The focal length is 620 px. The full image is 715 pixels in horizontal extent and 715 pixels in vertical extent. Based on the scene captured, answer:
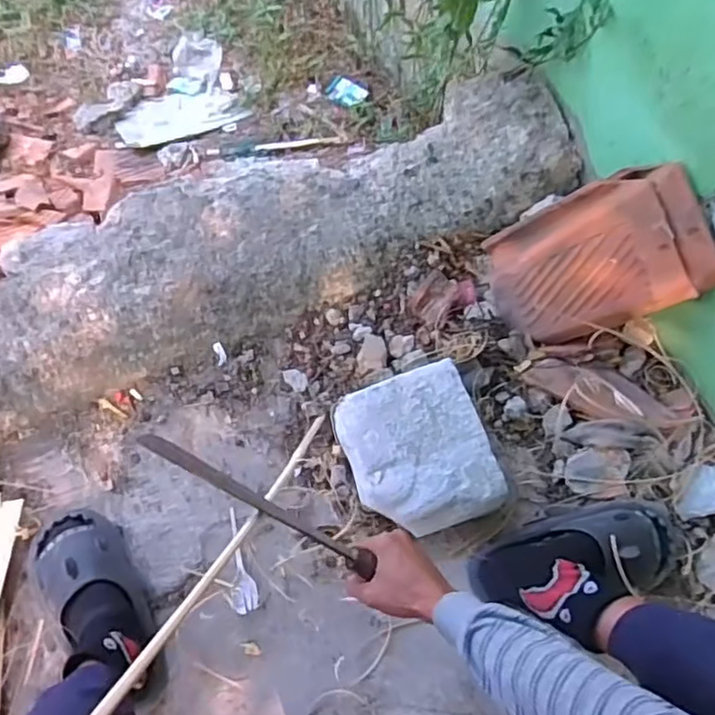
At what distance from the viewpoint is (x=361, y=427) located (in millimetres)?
898

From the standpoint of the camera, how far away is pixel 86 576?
800 mm

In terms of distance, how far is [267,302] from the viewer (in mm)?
1045

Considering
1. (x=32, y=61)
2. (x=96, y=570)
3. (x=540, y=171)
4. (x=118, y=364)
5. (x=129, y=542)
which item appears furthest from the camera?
(x=32, y=61)

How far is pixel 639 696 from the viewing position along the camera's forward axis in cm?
47.6

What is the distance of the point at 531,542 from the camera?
86.9 centimetres

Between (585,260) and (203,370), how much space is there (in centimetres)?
63.6

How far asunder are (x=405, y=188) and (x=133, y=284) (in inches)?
19.46

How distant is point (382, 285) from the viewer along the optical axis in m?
1.093

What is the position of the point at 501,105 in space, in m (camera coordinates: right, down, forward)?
(0.249, -0.439, 1.123)

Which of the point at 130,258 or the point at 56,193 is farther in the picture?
the point at 56,193

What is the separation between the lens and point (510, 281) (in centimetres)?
107.0

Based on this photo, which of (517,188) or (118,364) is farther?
(517,188)

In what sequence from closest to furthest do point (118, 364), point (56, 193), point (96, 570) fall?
point (96, 570) → point (118, 364) → point (56, 193)

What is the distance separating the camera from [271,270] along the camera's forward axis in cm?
104.0

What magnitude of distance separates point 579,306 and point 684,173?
0.751 ft

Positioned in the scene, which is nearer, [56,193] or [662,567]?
[662,567]

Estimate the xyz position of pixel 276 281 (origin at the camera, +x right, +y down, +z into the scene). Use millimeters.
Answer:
(-138, -126, 1043)

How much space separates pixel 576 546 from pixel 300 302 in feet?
1.878

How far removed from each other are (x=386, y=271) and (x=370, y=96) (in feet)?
2.686

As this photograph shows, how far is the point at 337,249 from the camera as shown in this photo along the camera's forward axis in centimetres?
107.3

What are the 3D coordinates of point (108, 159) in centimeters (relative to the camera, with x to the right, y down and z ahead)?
(-68.8, -53.9, 170.7)

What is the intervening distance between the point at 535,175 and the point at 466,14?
28.9 cm
